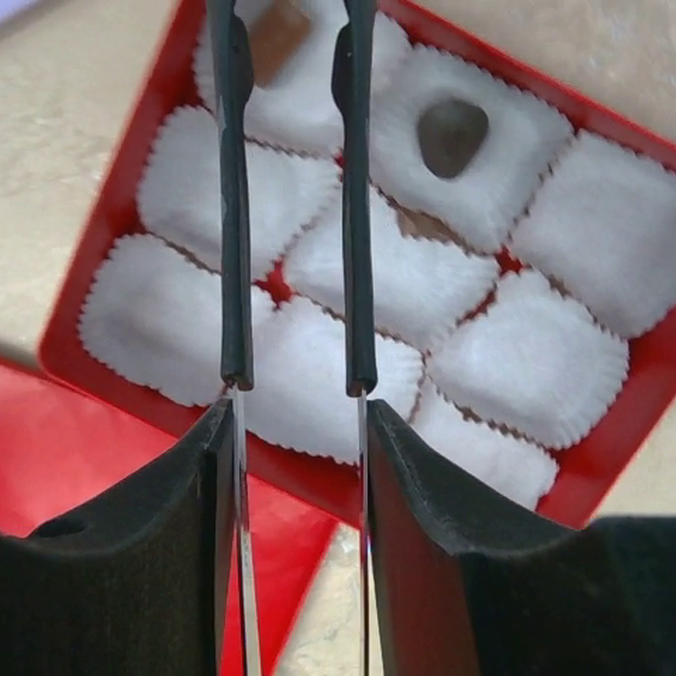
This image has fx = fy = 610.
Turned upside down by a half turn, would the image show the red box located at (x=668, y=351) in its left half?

Yes.

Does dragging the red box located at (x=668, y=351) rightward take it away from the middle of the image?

Yes.

